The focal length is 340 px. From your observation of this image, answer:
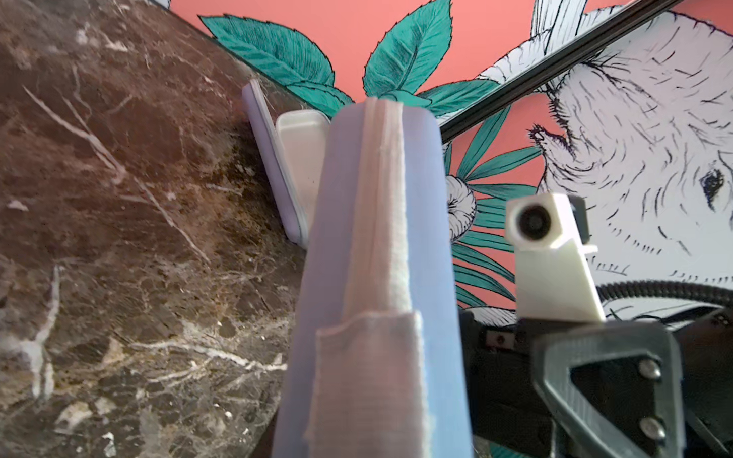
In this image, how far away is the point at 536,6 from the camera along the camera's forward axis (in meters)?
0.607

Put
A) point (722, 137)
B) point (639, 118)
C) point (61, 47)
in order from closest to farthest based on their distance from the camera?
point (61, 47) → point (722, 137) → point (639, 118)

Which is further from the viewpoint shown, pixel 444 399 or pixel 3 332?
pixel 3 332

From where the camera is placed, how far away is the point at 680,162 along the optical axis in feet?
1.996

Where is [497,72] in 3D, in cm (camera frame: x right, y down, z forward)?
(27.4, -30.8, 72.7)

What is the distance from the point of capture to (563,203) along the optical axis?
210mm

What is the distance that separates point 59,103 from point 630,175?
2.672ft

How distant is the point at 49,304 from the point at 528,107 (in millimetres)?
835

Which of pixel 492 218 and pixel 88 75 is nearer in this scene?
pixel 88 75

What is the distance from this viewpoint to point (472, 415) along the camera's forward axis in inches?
8.09

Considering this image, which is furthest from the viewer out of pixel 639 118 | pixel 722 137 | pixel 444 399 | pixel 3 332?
pixel 639 118

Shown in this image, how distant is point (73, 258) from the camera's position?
21.0 centimetres

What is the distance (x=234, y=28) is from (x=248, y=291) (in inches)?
13.96

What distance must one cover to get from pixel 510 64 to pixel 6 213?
2.605ft

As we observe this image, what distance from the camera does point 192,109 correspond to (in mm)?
347

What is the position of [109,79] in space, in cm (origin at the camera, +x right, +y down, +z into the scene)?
(-22.3, -12.0, 27.9)

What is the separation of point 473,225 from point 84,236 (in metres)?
0.710

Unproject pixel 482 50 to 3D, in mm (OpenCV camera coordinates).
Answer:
(219, -320, 658)

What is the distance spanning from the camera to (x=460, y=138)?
0.833 meters

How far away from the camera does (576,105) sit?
70.9 centimetres

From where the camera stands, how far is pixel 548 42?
2.271ft

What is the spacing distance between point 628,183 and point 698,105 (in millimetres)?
153
